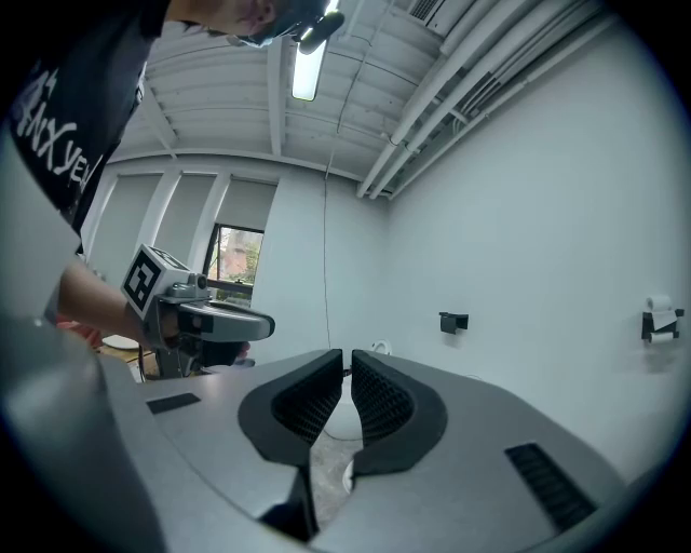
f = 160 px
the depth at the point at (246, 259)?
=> about 193 cm
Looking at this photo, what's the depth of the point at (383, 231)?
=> about 214 cm
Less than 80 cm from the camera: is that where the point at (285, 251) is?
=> no
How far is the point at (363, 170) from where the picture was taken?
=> about 200 cm
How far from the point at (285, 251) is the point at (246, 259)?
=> about 63 cm
